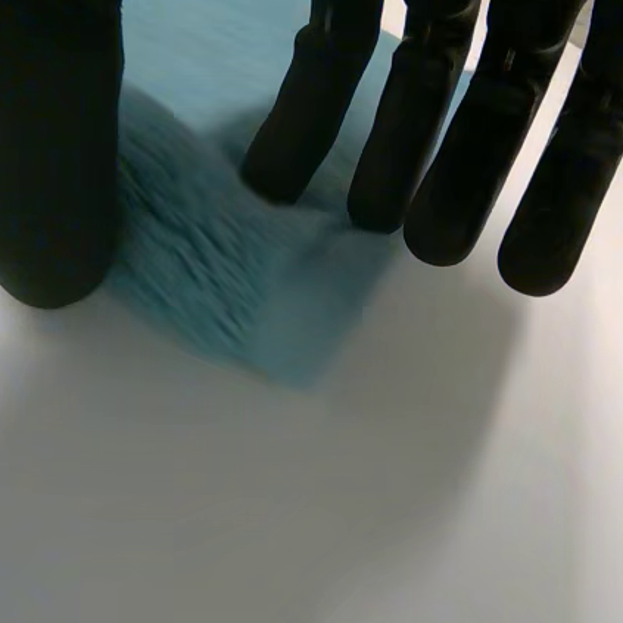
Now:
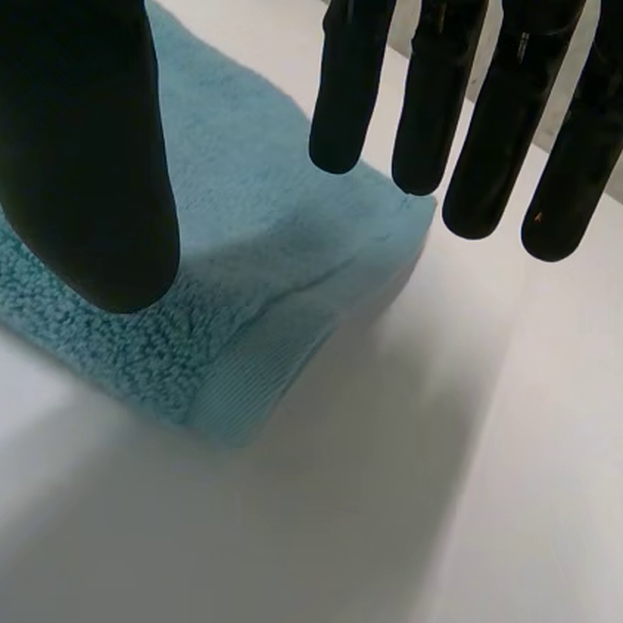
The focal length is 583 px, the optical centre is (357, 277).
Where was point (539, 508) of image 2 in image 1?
out of view
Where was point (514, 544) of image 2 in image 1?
out of view
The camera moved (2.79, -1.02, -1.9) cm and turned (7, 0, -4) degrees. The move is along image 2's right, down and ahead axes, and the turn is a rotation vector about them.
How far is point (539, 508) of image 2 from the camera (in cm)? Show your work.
Match in image 1: out of view, so can't triangulate
Estimated depth ~ 19.7 cm
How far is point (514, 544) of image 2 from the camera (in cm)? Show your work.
Match in image 1: out of view, so can't triangulate
Estimated depth ~ 18.1 cm
